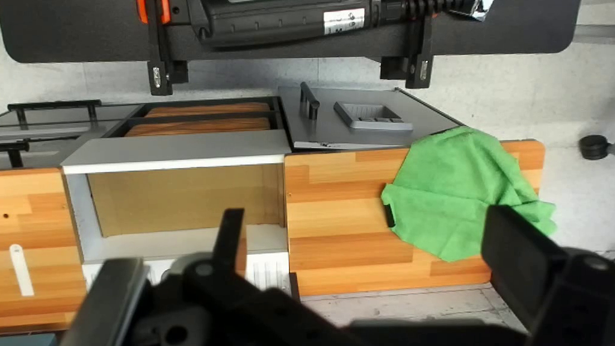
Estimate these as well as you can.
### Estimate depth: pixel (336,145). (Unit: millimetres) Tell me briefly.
Measured from the camera, pixel (336,145) is 694 millimetres away.

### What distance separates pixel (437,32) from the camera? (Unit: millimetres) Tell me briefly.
The depth of pixel (437,32) is 531 millimetres.

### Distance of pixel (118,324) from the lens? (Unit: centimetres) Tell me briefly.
Pixel (118,324) is at a depth of 9.0 centimetres.

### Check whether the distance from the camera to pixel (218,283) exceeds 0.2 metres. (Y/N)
N

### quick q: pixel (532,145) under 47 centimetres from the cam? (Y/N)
N

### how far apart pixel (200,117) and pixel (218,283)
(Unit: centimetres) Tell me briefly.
Going straight from pixel (200,117) to pixel (218,283) covers 89.1 centimetres.

